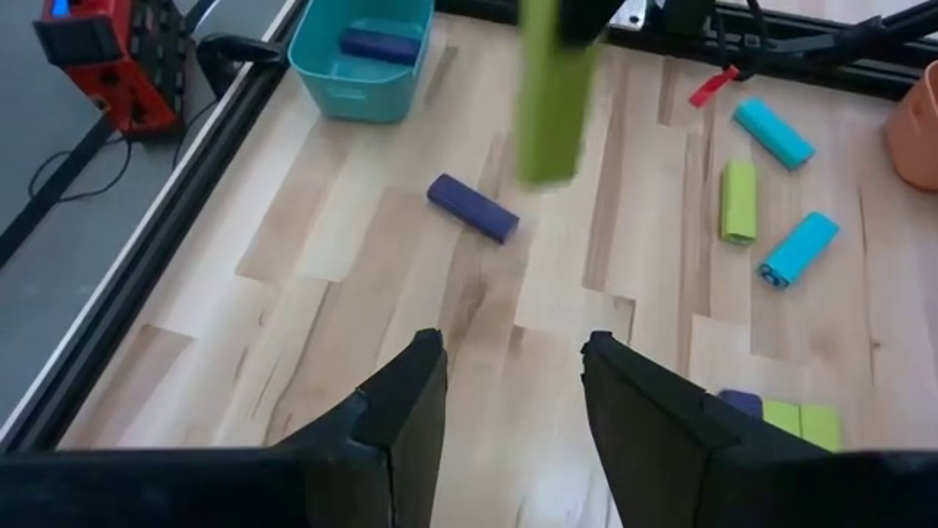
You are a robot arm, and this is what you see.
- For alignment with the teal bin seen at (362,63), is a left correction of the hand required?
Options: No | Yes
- Yes
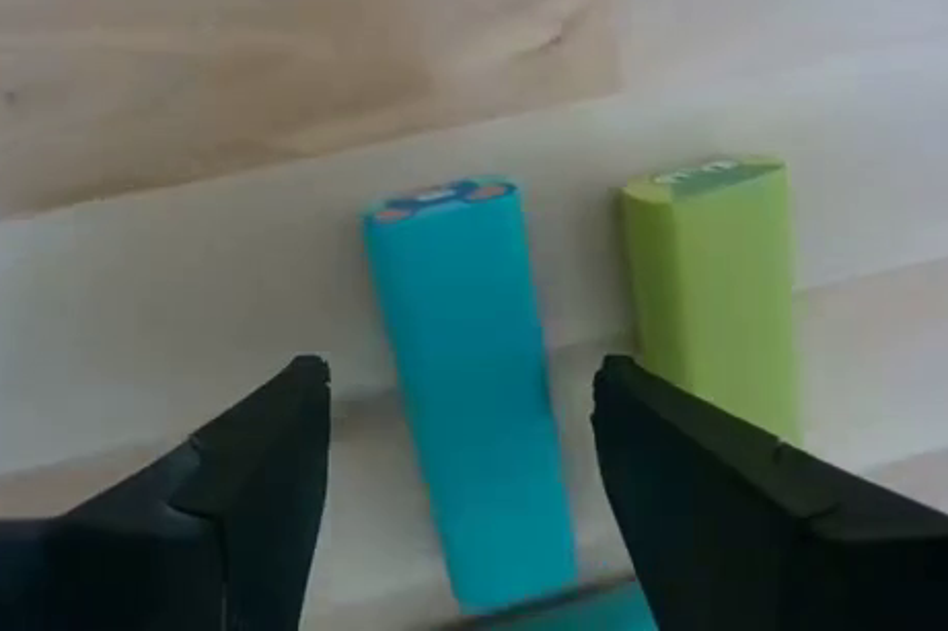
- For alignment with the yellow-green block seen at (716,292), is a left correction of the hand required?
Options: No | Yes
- No
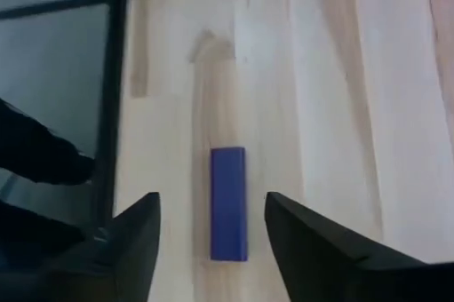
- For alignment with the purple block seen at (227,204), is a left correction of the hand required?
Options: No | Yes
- No
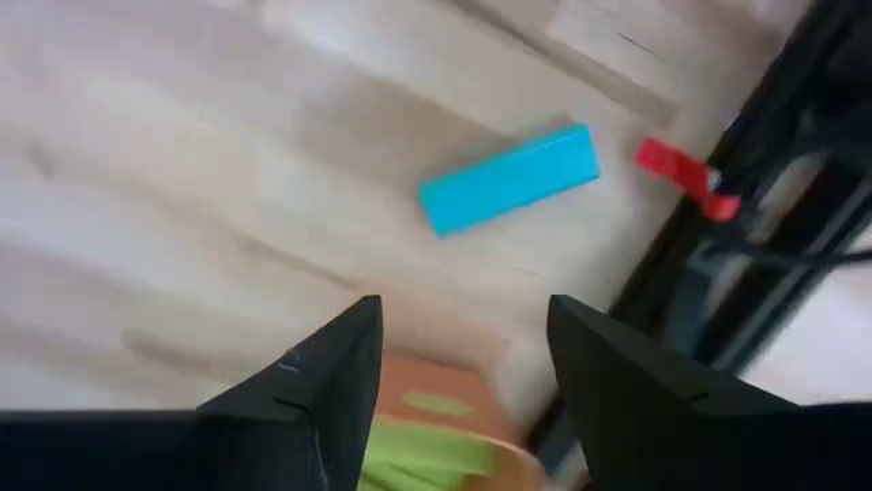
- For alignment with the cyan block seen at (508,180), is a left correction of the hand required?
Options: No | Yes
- No
